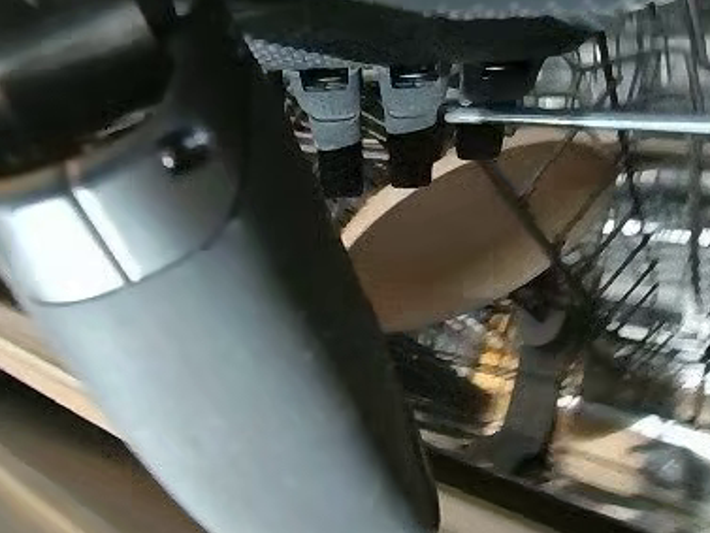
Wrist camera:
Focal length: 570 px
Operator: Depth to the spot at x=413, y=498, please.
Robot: 7.9 centimetres
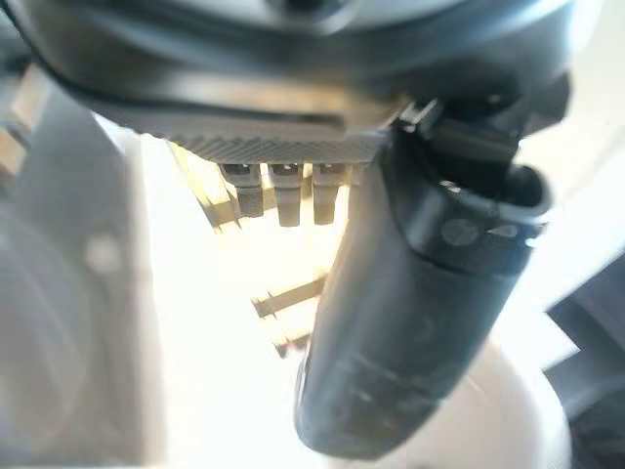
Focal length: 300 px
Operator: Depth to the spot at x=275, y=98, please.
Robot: 4.9 centimetres
